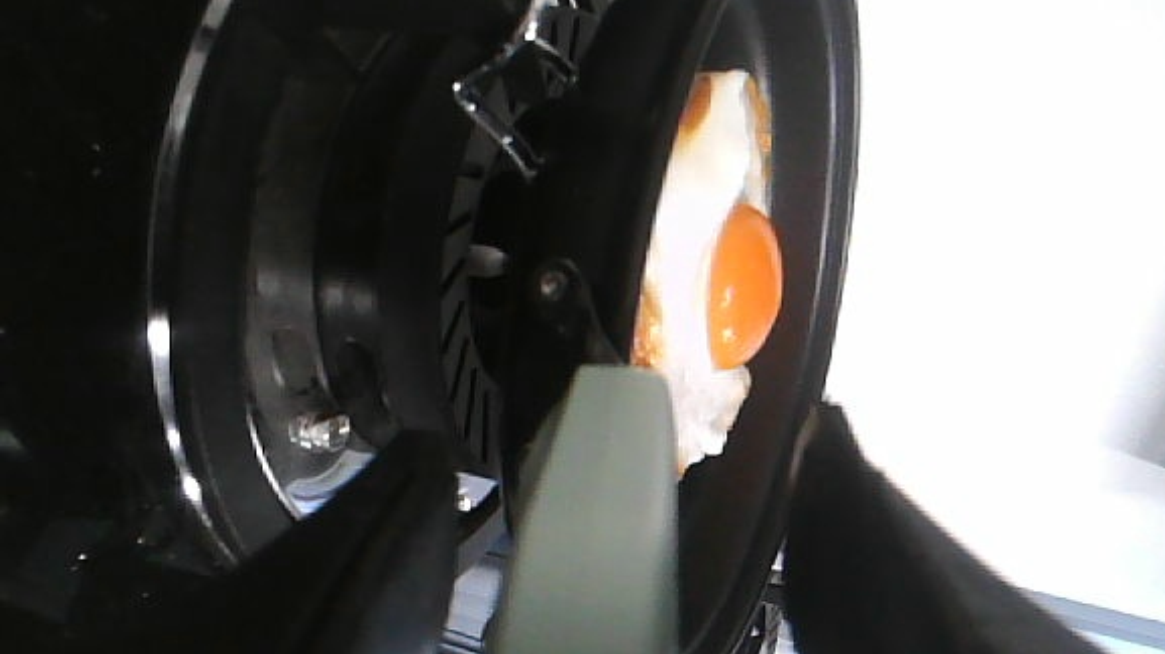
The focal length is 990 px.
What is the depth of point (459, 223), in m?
0.191
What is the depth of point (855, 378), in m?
0.854
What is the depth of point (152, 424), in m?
0.169
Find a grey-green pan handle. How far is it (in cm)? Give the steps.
Pixel: (586, 596)
Edges: (499, 590), (674, 591)
Size in pixels = √((674 − 499)² + (591 − 590)²) = 175 px
True size ≈ 1.4 cm
Distance from the camera = focal length × true size ÷ size in pixels = 990 × 1.4 ÷ 175 = 7.9 cm
